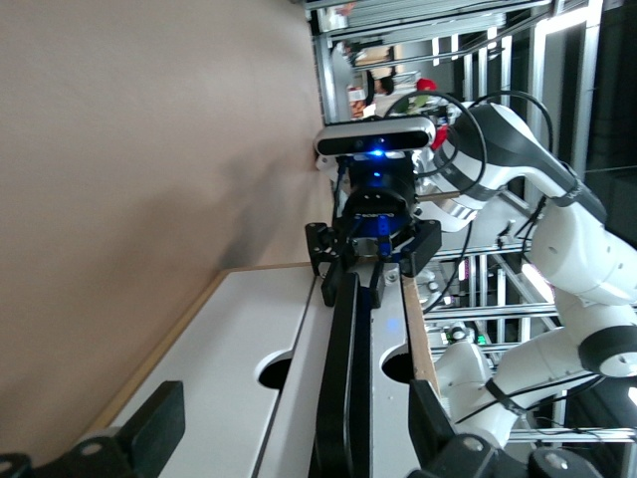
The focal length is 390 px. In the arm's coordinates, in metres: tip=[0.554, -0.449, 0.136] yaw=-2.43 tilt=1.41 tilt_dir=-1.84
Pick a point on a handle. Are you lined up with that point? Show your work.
Handle: at (343, 378)
Going straight down, the gripper lands at: (12, 401)
Offset right in the picture ≈ 0.035 m
Offset up in the picture ≈ 0.008 m
Picture right, in the arm's axes = (cos(yaw), sin(yaw)) = (cos(-2.43), sin(-2.43)) = (-0.757, -0.653)
Picture up, in the arm's axes = (-sin(yaw), cos(yaw)) = (0.653, -0.757)
Move = offset right * picture right + offset up * picture up = 0.035 * (-0.757, -0.653) + 0.008 * (0.653, -0.757) = (-0.021, -0.029) m
Target = tip + move = (0.554, -0.449) + (-0.021, -0.029) = (0.533, -0.478) m
Length of the move = sqrt((-0.021)^2 + (-0.029)^2) = 0.036 m
Lined up (within 0.02 m)? 0.036 >= 0.02, so no
